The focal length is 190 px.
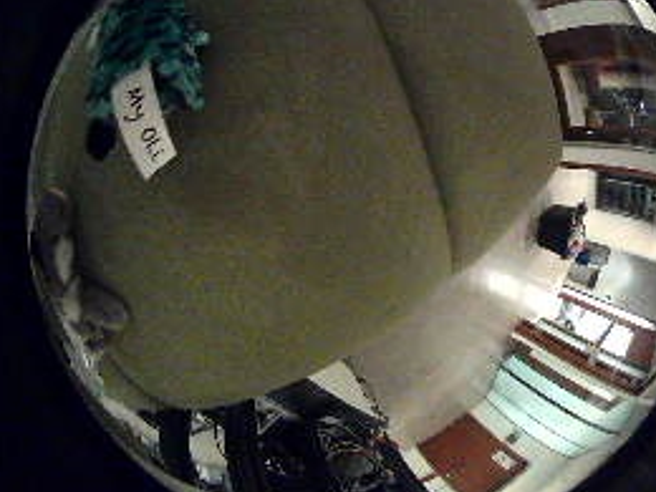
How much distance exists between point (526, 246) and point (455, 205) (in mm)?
1702

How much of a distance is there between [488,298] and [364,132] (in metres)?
1.55

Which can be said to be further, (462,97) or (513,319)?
(513,319)

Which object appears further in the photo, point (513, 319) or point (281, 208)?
point (513, 319)

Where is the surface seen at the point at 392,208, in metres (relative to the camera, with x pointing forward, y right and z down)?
(0.162, 0.058, -0.034)

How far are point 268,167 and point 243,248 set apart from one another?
0.06m

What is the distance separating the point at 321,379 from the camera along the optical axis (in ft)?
1.41

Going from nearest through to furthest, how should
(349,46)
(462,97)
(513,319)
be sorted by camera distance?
(349,46)
(462,97)
(513,319)

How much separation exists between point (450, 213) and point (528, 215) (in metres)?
1.59

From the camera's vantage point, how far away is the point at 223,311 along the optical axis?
16.2 centimetres

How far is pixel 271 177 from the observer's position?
13.4cm

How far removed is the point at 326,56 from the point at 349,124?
0.06m

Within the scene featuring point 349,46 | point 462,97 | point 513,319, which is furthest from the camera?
point 513,319

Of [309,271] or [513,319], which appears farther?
[513,319]

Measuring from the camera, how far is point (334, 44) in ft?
0.33

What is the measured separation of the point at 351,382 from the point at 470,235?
2.272ft

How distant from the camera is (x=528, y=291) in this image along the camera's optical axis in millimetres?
1346

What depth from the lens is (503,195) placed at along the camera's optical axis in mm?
194

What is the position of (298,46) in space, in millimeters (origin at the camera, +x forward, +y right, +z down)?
(98, -33, -151)

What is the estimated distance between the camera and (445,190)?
16.8 centimetres

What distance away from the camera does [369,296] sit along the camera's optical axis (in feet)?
0.63

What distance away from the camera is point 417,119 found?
0.14 m

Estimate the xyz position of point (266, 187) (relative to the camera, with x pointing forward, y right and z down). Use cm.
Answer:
(13.5, -4.7, -4.1)
